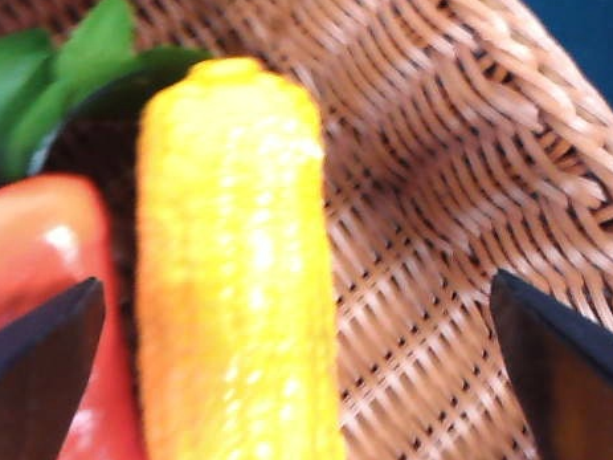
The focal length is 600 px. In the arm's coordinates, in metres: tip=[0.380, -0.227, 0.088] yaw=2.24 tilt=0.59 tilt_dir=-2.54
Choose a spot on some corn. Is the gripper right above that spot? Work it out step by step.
Corn: at (236, 277)
Where the gripper would land: (303, 289)
Offset right in the picture ≈ -0.015 m
Offset up in the picture ≈ 0.003 m
Picture right, in the arm's axes = (cos(yaw), sin(yaw)) = (cos(2.24), sin(2.24)) = (-0.620, 0.784)
Picture up, in the arm's axes = (-sin(yaw), cos(yaw)) = (-0.784, -0.620)
Move = offset right × picture right + offset up × picture up = -0.015 × (-0.620, 0.784) + 0.003 × (-0.784, -0.620) = (0.007, -0.014) m
Target = tip + move = (0.380, -0.227) + (0.007, -0.014) = (0.387, -0.241) m
Length of the move = √(0.007² + (-0.014)²) = 0.016 m
Lined up (within 0.02 m)? 0.016 < 0.02, so yes
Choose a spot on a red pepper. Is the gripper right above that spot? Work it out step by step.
Red pepper: at (39, 277)
Where the gripper would land: (303, 289)
Offset right in the picture ≈ -0.057 m
Offset up in the picture ≈ 0.002 m
Picture right, in the arm's axes = (cos(yaw), sin(yaw)) = (cos(2.24), sin(2.24)) = (-0.620, 0.784)
Picture up, in the arm's axes = (-sin(yaw), cos(yaw)) = (-0.784, -0.620)
Move = offset right × picture right + offset up × picture up = -0.057 × (-0.620, 0.784) + 0.002 × (-0.784, -0.620) = (0.034, -0.046) m
Target = tip + move = (0.380, -0.227) + (0.034, -0.046) = (0.414, -0.273) m
Length of the move = √(0.034² + (-0.046)²) = 0.057 m
Lined up (within 0.02 m)? 0.057 ≥ 0.02, so no
